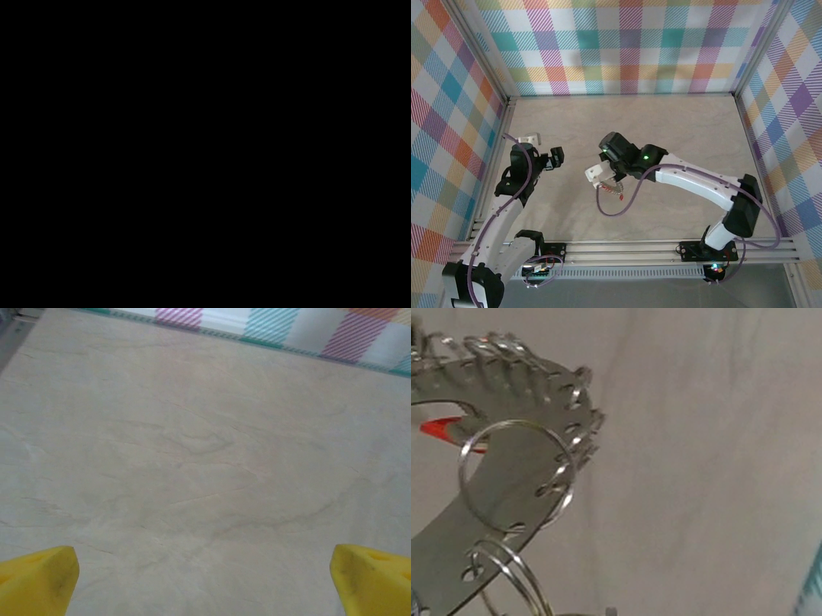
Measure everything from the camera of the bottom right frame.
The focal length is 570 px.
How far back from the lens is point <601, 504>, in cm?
About 37.0 cm

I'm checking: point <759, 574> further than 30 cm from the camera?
Yes

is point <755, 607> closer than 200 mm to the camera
No

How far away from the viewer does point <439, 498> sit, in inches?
About 11.6 in

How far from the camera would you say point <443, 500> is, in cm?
About 29.5 cm

